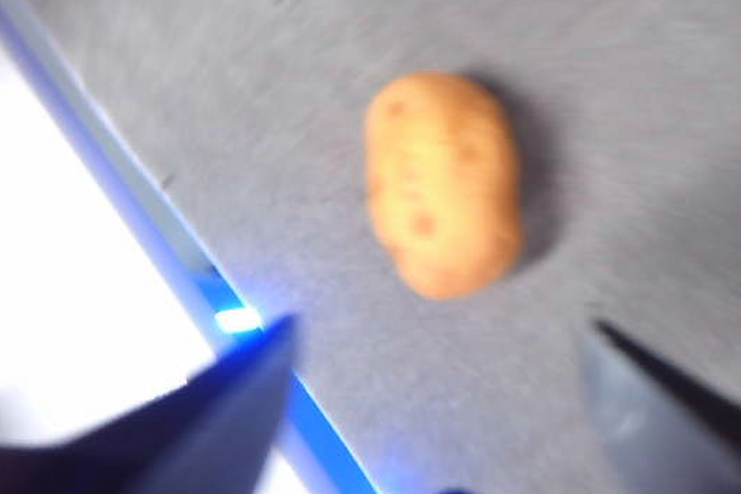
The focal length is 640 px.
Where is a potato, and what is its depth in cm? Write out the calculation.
Location: (439, 135)
Edges: (438, 73), (449, 298)
Apparent size = √((449 - 438)² + (298 - 73)²) = 225 px
Real size ≈ 9.0 cm
Distance from the camera = focal length · real size / apparent size = 640 · 9.0 / 225 = 25.6 cm
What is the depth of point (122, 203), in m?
0.327
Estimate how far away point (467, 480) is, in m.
0.286
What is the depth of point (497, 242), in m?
0.247
